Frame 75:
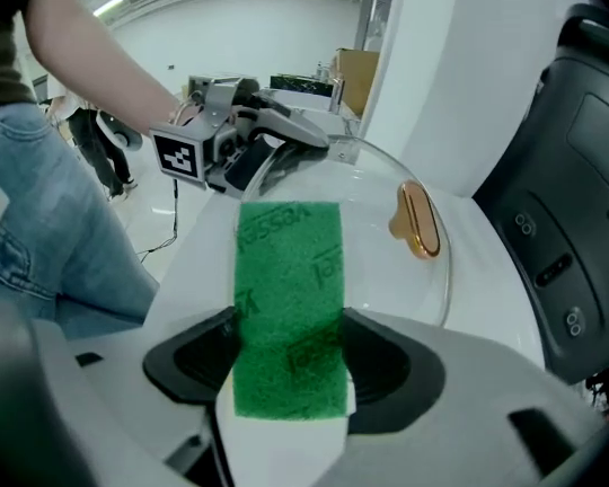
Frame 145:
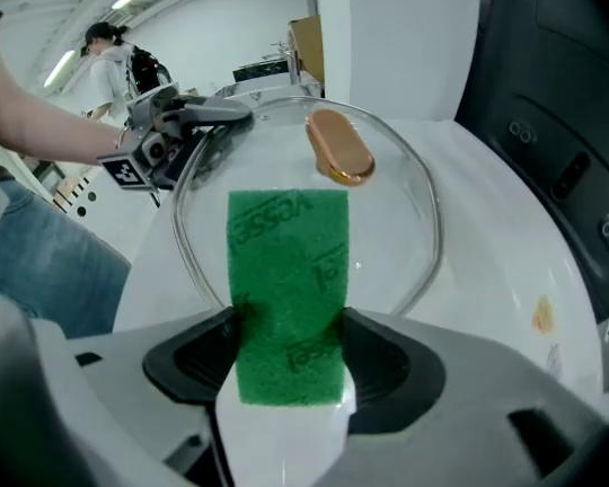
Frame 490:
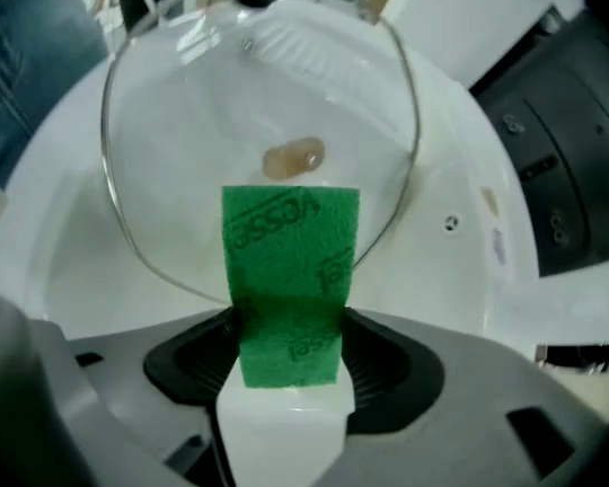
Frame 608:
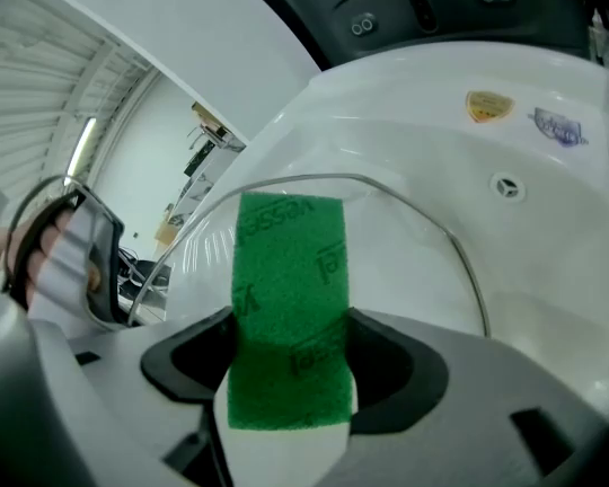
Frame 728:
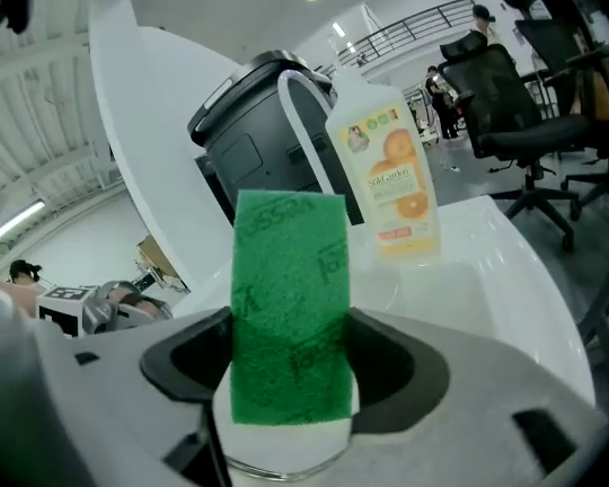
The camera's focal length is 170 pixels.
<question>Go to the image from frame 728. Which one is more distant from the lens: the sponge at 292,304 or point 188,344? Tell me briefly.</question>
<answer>The sponge at 292,304 is further.</answer>
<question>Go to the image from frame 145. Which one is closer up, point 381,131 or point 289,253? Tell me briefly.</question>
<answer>Pretty sure it's point 289,253.</answer>
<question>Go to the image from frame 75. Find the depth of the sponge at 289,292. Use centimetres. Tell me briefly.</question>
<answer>The depth is 8.7 cm.</answer>
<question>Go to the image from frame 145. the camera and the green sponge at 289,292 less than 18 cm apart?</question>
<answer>Yes.</answer>
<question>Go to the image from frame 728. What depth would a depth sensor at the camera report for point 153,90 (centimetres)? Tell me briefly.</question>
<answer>Approximately 37.2 cm.</answer>
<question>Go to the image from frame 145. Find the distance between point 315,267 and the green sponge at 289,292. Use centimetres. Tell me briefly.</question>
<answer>2.1 cm or so.</answer>
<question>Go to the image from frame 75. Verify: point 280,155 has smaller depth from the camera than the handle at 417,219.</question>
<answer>No.</answer>
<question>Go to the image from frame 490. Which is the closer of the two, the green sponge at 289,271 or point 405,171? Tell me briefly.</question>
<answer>Going with the green sponge at 289,271.</answer>
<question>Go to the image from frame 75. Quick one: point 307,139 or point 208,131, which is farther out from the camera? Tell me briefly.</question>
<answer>Point 307,139 is farther.</answer>
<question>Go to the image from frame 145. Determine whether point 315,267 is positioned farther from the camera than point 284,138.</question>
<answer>No.</answer>
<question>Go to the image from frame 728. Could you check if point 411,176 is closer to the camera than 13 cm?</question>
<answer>No.</answer>
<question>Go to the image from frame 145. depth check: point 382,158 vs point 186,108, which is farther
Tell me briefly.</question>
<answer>Point 382,158, by depth.</answer>
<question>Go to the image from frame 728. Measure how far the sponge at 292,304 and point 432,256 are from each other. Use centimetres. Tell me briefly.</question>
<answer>Looks like 21.2 cm.</answer>
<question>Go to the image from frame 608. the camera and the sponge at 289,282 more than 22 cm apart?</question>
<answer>No.</answer>
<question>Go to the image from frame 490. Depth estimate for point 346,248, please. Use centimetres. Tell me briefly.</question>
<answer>That's 9.1 cm.</answer>
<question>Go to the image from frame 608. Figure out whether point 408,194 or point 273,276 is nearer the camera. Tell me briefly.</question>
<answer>Point 273,276 is in front.</answer>
